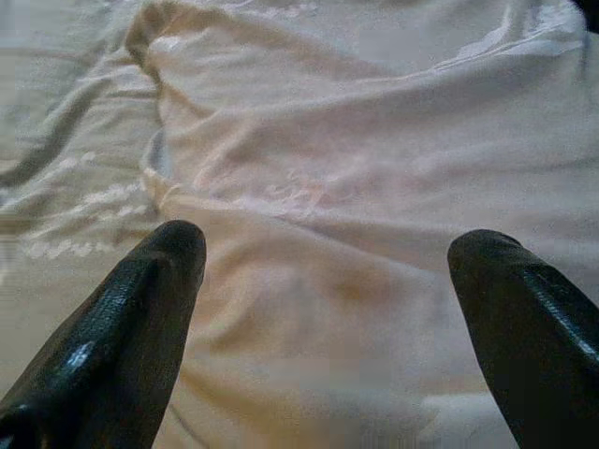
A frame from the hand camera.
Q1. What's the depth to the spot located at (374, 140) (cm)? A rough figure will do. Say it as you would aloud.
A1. twenty-two centimetres

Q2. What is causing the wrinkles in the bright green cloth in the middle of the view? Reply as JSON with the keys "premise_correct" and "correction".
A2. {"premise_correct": false, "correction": "The cloth in the middle is pale, a whitish or cream colour, not bright green."}

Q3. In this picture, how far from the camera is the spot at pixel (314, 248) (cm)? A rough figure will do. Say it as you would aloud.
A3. eighteen centimetres

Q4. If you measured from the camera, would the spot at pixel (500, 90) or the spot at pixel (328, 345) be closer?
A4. the spot at pixel (328, 345)

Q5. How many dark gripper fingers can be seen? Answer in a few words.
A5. Two gripper fingers

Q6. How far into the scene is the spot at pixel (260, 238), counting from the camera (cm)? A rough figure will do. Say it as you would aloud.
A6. eighteen centimetres

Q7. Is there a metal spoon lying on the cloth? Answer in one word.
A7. No

